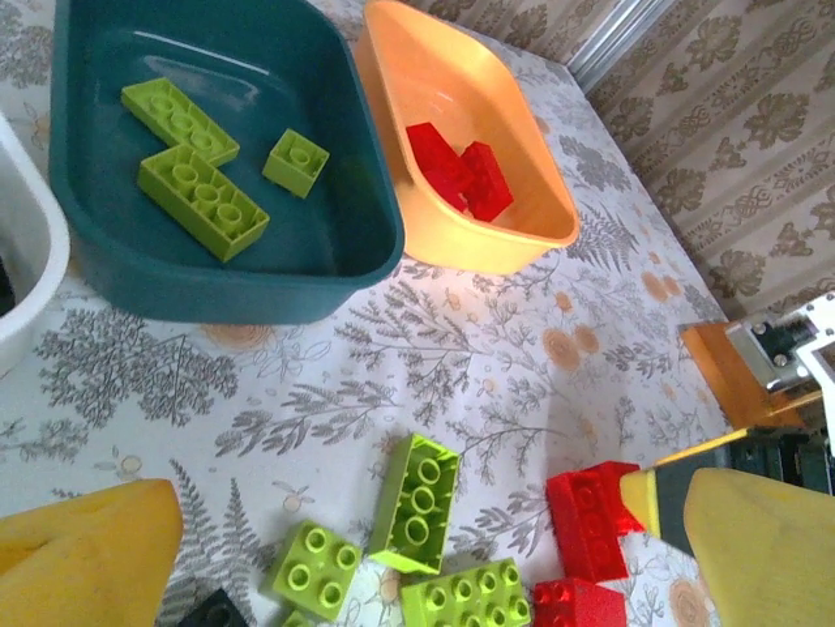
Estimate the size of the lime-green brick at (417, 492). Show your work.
Real size ≈ 6.7 cm
Opposite edges: (401, 572), (428, 438)
Apparent size = sqrt((428 - 401)^2 + (572 - 438)^2) = 137 px
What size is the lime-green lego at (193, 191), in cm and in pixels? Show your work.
Real size ≈ 6.7 cm
Opposite edges: (154, 156), (249, 243)
Apparent size = sqrt((249 - 154)^2 + (243 - 156)^2) = 129 px
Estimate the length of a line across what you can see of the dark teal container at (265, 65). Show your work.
Real size ≈ 16.6 cm
Opposite edges: (50, 161), (384, 161)
Apparent size = 384 - 50 = 334 px
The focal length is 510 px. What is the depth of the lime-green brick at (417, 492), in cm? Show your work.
Distance = focal length * real size / apparent size = 510 * 6.7 / 137 = 24.9 cm
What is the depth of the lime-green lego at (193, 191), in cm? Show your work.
Distance = focal length * real size / apparent size = 510 * 6.7 / 129 = 26.5 cm
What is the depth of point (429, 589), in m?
0.238
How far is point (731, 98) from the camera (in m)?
0.661
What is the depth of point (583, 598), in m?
0.269
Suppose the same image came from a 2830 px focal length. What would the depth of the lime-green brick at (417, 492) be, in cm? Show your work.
Distance = focal length * real size / apparent size = 2830 * 6.7 / 137 = 138.4 cm
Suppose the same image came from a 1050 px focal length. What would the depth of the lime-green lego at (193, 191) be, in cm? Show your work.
Distance = focal length * real size / apparent size = 1050 * 6.7 / 129 = 54.5 cm
